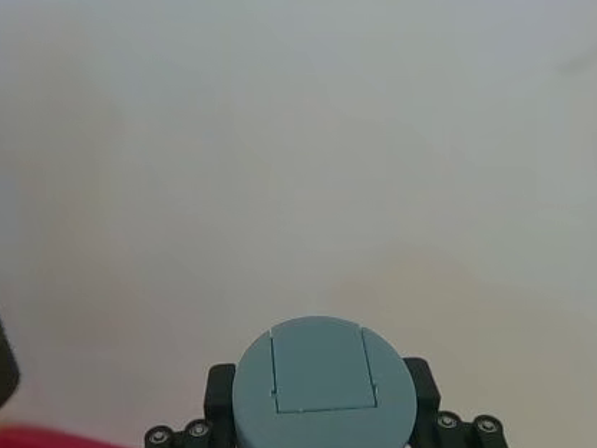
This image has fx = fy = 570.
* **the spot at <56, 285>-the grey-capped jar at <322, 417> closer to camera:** the grey-capped jar at <322, 417>
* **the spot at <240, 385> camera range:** 15 cm
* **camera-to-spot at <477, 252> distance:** 28 cm
